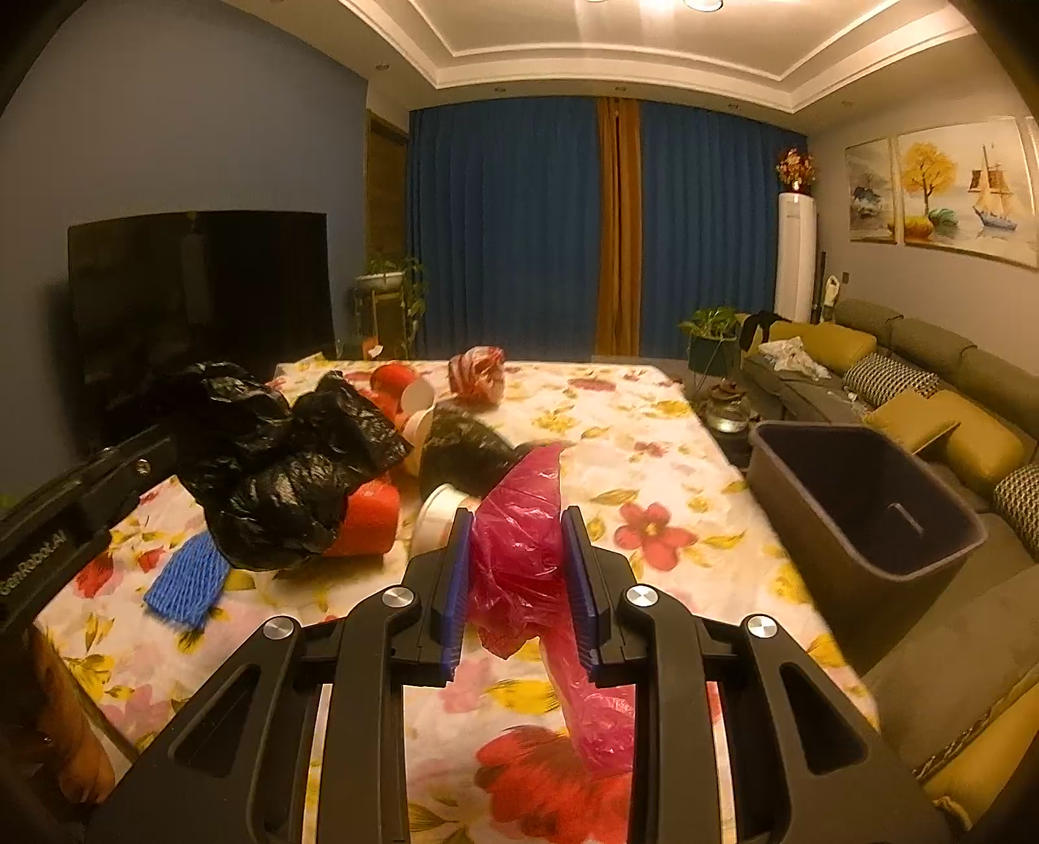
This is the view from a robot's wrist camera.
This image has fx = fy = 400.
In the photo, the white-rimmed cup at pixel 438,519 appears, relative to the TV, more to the right.
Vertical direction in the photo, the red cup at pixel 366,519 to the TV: up.
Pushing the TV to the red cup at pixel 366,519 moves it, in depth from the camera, closer
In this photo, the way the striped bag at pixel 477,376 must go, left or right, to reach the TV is left.
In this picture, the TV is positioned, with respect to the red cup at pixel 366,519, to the left.
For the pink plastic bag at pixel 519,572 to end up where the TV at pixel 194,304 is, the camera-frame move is 114.9cm to the left, 47.1cm up and 92.9cm forward.
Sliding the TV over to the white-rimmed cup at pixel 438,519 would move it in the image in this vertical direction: down.
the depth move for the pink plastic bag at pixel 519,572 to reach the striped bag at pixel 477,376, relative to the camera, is farther
